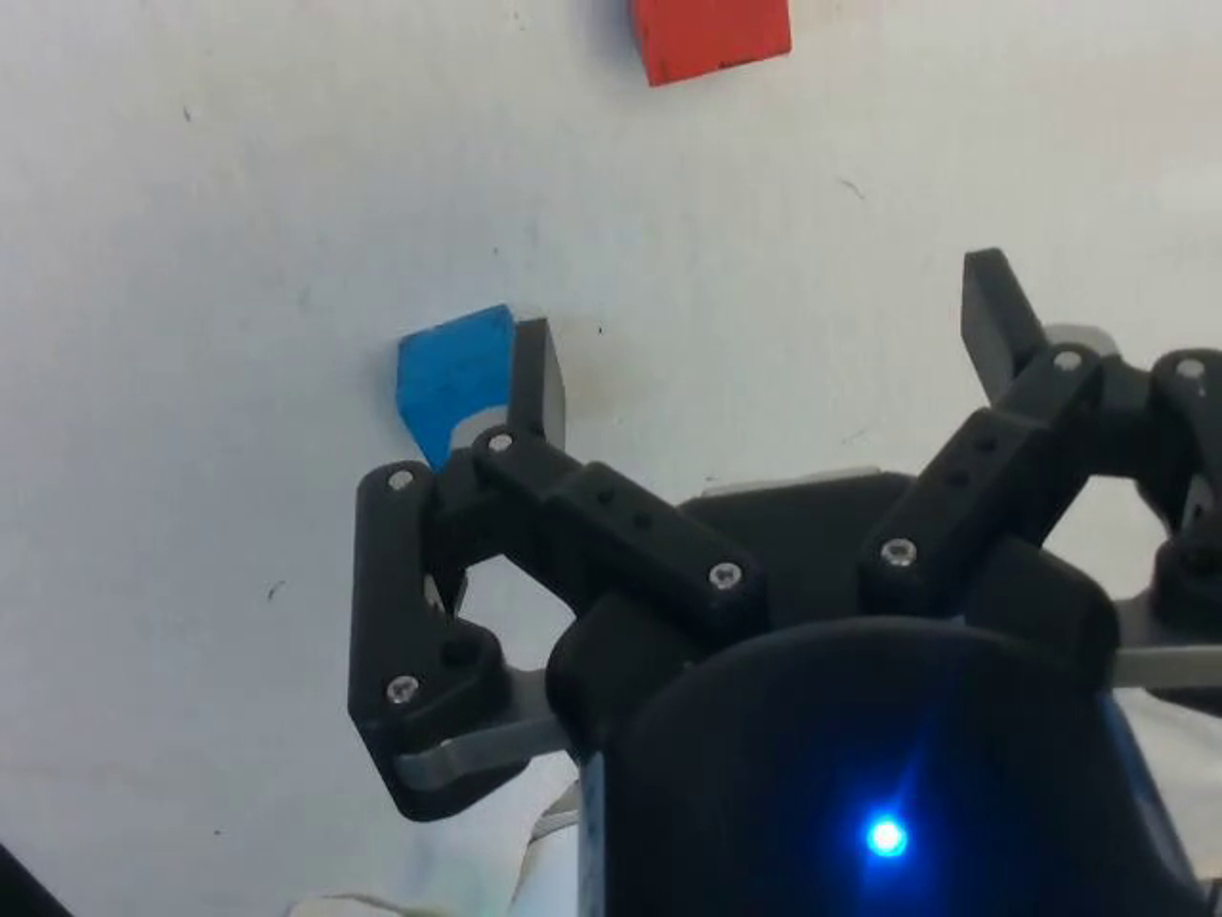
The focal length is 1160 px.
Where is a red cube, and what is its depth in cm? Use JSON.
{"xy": [711, 37], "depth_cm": 38.3}
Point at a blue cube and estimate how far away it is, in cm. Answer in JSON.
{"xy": [453, 373], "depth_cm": 46.5}
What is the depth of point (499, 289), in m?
0.49
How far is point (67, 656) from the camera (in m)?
0.60
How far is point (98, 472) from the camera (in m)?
0.53
